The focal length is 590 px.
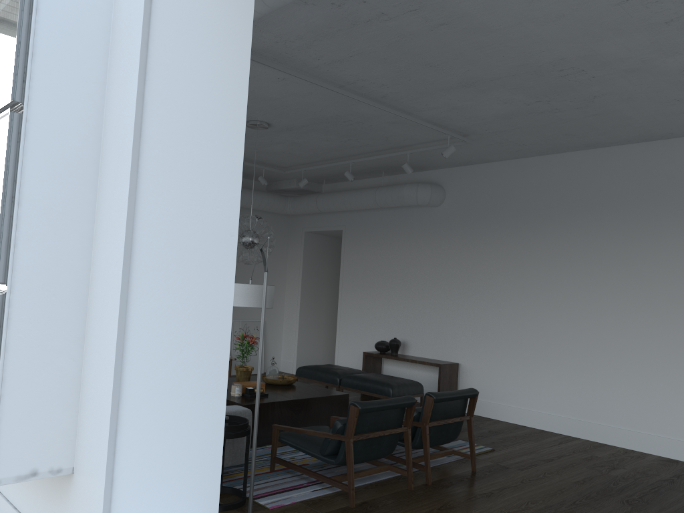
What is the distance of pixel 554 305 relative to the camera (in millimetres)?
6854

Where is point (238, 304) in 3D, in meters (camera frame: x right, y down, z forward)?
(-0.90, 0.42, 5.11)

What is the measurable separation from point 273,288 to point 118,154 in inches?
111

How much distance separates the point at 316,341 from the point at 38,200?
8.09 metres

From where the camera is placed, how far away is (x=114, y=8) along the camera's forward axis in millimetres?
2770

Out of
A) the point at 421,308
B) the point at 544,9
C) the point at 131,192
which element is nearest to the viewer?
the point at 131,192

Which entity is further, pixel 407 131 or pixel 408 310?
pixel 408 310

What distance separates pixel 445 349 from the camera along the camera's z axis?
789 cm

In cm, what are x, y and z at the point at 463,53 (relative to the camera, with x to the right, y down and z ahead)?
(89, -147, 431)

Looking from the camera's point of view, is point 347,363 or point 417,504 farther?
point 347,363

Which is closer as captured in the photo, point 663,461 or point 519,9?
point 519,9

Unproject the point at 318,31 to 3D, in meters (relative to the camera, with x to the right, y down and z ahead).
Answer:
(-0.16, -1.55, 4.08)

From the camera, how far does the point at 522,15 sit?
367 cm

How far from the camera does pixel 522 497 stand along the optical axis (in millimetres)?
4403

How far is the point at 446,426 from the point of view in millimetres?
4905

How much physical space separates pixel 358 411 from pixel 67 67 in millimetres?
2715

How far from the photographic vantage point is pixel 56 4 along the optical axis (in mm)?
2602

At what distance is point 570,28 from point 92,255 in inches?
126

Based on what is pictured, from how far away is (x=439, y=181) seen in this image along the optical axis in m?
8.20

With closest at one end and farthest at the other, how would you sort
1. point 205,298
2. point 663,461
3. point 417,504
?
point 205,298
point 417,504
point 663,461

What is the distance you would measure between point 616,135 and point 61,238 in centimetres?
549

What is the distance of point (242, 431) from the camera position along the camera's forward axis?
3.89m

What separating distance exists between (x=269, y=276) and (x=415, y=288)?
9.57 feet
